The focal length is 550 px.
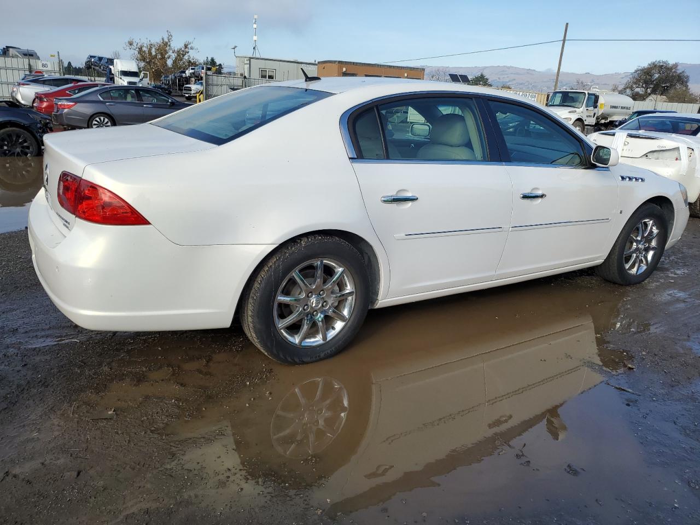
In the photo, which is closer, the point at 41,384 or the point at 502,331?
the point at 41,384

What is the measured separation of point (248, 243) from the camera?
2783mm

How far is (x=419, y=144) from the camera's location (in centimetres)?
351

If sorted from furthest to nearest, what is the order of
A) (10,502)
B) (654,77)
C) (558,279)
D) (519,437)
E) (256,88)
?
(654,77), (558,279), (256,88), (519,437), (10,502)

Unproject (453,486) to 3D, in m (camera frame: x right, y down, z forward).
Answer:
(0.45, 0.96, 2.37)

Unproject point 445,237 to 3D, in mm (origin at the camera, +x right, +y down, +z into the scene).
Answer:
(606, -161, 3486)

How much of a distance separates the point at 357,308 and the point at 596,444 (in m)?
1.46

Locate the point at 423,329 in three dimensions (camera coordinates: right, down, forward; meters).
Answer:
(0.53, 0.48, 3.92)

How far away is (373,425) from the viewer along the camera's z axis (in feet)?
9.11

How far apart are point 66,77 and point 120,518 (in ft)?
83.3

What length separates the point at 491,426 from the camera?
2834mm

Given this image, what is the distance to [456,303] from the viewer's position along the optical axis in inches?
175

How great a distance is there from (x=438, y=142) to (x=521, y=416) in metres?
1.77

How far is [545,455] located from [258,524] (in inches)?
54.5

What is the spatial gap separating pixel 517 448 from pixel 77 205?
241cm

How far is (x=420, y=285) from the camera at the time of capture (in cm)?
355

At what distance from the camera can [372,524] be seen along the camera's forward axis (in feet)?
6.91

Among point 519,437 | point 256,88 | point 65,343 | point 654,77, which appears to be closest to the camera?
point 519,437

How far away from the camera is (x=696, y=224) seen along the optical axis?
8562mm

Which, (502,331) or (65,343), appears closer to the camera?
(65,343)

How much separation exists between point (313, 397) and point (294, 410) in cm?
17

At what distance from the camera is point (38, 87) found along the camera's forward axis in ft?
66.2

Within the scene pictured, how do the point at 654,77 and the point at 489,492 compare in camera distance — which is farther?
the point at 654,77
